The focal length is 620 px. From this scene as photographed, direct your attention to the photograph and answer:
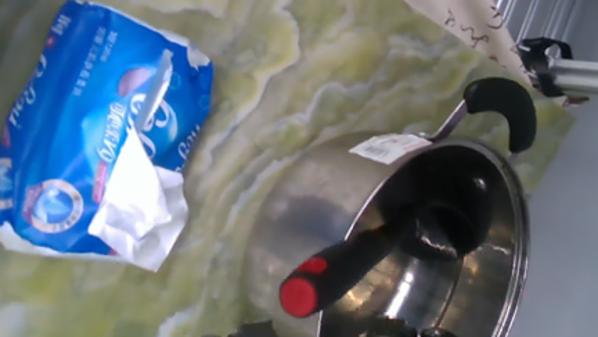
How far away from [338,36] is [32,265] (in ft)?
0.94

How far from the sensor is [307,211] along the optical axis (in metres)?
0.43

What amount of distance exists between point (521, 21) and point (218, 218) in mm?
416

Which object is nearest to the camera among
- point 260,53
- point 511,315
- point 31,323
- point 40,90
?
point 40,90

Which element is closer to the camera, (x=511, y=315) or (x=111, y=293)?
(x=111, y=293)

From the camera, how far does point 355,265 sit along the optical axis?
33.7 centimetres

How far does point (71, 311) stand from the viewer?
0.43 metres

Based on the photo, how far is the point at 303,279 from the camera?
28.5 cm

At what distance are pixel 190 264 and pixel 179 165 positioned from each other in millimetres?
92

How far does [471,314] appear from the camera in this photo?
56.5 centimetres

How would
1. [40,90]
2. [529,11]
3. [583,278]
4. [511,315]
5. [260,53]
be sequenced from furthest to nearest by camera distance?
[583,278] > [529,11] > [511,315] > [260,53] > [40,90]

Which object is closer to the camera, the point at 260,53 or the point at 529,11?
the point at 260,53

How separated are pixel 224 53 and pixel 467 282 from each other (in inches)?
12.04

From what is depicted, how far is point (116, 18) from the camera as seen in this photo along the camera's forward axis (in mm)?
363

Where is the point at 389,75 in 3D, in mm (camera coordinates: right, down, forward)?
(83, -85, 568)

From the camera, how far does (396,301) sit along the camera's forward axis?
1.869ft

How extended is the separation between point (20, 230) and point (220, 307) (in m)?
0.18

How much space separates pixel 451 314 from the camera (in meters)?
0.58

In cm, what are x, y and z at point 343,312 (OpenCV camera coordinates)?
(4.0, 12.7, 55.1)

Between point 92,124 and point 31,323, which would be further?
point 31,323

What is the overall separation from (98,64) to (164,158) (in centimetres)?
6.9

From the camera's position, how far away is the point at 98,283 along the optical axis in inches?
17.10

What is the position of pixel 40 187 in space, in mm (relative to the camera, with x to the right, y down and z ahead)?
(-146, 11, 366)
